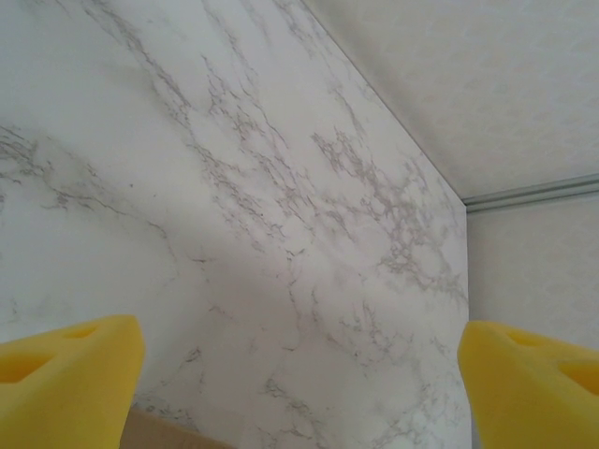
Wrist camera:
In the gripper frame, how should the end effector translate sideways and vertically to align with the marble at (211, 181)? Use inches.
left 3.1 in and down 2.0 in
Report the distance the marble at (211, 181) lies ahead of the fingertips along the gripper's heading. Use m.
around 0.217 m
